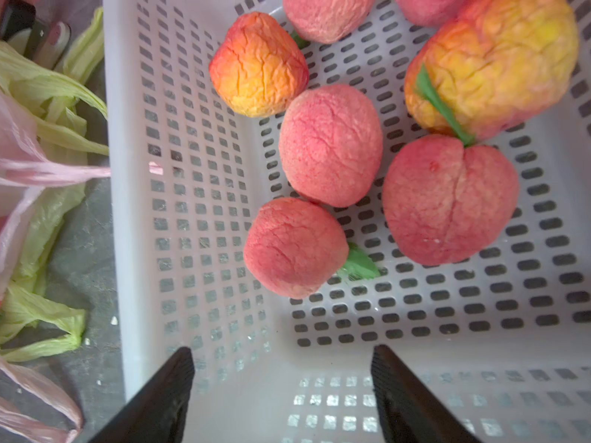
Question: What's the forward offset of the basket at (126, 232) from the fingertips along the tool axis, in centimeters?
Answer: About 4.8 centimeters.

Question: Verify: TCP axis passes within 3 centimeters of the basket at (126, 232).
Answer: no

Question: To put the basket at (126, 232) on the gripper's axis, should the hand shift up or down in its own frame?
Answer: Up.

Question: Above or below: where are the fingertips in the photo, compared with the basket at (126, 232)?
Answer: Below.

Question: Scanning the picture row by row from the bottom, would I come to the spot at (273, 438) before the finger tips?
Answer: Yes.

